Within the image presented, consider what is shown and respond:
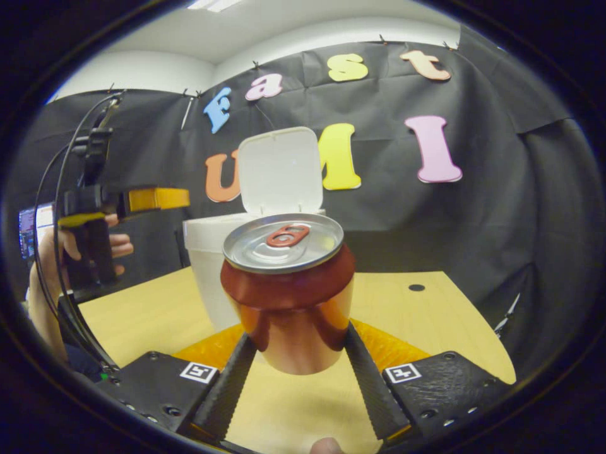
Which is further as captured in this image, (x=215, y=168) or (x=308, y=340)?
(x=215, y=168)

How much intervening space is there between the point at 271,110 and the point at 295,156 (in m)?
0.67

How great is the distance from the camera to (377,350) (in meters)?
0.09

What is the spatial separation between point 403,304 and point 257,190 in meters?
0.48

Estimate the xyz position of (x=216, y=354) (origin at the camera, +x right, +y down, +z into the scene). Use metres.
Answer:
(-0.049, 0.080, 0.084)

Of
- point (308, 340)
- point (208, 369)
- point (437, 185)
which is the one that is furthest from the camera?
point (437, 185)

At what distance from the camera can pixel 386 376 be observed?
0.06 metres

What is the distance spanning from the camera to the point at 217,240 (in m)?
0.24

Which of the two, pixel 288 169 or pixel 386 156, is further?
pixel 386 156

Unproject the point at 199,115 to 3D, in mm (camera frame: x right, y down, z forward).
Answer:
(-702, -869, 1032)

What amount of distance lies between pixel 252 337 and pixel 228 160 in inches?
40.47

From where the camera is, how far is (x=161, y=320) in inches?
15.44

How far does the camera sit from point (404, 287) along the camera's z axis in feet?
1.79

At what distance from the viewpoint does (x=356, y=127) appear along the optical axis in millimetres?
679

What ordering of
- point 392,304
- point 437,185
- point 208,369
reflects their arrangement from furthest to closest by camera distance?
point 437,185 > point 392,304 > point 208,369

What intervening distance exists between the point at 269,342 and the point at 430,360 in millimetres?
85

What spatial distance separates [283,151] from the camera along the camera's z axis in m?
0.38

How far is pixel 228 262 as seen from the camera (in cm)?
8.8

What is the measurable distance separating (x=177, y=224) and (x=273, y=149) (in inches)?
40.57

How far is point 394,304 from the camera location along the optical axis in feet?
1.50

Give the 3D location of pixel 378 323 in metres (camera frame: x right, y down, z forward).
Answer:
(0.172, 0.247, 0.387)

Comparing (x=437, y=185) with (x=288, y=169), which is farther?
(x=437, y=185)

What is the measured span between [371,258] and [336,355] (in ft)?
2.10
